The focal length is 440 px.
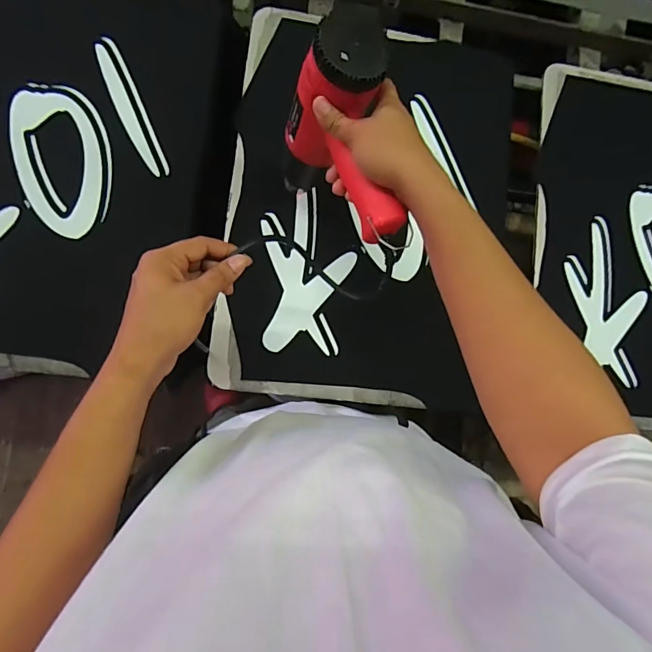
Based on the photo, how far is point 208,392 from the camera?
4.236 ft

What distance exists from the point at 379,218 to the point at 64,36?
544 millimetres

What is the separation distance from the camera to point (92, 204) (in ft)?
1.917

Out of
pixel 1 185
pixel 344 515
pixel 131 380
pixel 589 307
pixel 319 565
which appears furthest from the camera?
pixel 589 307

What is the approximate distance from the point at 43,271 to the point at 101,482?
1.204ft

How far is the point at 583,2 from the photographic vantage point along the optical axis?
0.765 meters

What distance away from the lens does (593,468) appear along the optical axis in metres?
0.272

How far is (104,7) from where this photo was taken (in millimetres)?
613

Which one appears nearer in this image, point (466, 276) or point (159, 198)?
point (466, 276)

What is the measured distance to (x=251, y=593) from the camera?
0.700 ft

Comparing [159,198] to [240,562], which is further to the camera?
[159,198]

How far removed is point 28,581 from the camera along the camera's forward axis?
29.2cm

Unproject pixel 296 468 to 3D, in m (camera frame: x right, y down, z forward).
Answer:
(-0.021, 0.099, 0.306)

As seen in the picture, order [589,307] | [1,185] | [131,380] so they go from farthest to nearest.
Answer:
[589,307], [1,185], [131,380]

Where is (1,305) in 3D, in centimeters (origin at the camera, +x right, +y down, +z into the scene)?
(-41.3, -2.6, 56.2)

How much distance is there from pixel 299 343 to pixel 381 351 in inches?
4.52

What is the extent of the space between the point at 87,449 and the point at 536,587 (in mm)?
293

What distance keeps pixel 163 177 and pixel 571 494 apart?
585 millimetres

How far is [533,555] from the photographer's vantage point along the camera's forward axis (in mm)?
225

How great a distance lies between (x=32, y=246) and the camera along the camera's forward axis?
568 mm

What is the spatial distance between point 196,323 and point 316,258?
0.955 feet

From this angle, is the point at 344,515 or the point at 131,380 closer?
the point at 344,515

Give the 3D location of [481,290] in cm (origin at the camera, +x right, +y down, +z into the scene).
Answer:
(11.8, -2.7, 33.5)
